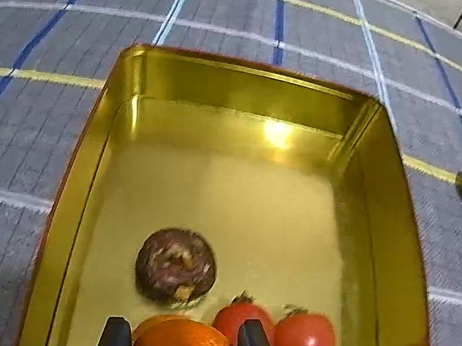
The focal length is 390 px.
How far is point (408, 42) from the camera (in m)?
0.376
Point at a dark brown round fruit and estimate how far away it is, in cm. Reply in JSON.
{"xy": [176, 266], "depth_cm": 18.1}
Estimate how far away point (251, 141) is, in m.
0.256
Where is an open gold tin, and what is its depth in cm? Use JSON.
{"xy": [244, 77], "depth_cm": 23.6}
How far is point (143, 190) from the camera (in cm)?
22.9
